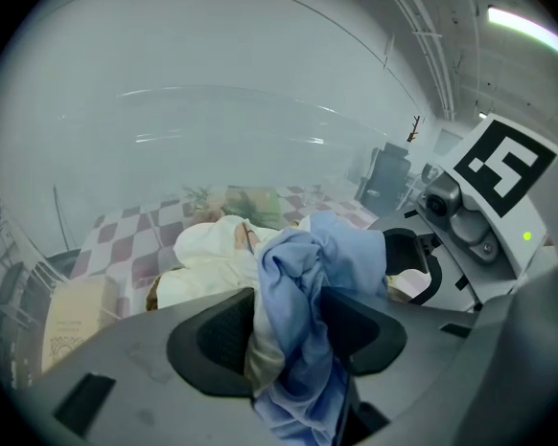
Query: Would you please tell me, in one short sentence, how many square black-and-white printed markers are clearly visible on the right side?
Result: There is one black-and-white square marker on the right side.
Query: What's the camera's distance to the bunched garment @ (309, 272)? Answer in a sentence.
Result: The distance between the lens and the bunched garment @ (309, 272) is 9.1 cm.
Query: Estimate the real-world distance between the surface at (279, 203) and the surface at (331, 131). Answer in a sentence.
Result: The 3D distance between the surface at (279, 203) and the surface at (331, 131) comes to 43.7 cm.
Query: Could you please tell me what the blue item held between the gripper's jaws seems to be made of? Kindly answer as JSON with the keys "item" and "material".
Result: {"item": "blue item between the gripper's jaws", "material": "fabric"}
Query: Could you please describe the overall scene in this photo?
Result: A gripper with dark jaws is holding a bunched piece of light blue cloth, with cream or white cloth just behind it. Beyond is a surface with a checkered pattern against a pale wall, and a light-coloured box-like object stands on the left. On the right there is a device with a black-and-white square marker, and a bright ceiling light shines above.
